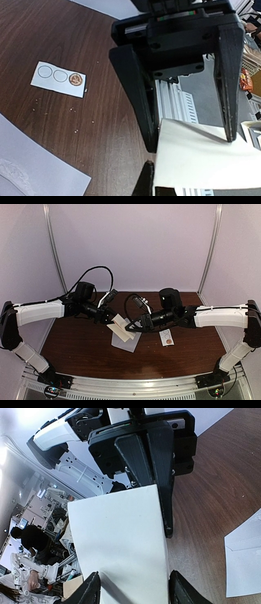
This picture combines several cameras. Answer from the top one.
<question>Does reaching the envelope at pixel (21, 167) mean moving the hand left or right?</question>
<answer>left</answer>
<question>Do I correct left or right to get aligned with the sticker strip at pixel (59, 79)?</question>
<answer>left</answer>
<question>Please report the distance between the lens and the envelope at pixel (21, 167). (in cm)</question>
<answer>21.3</answer>
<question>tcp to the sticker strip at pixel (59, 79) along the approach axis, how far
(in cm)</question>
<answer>26.0</answer>
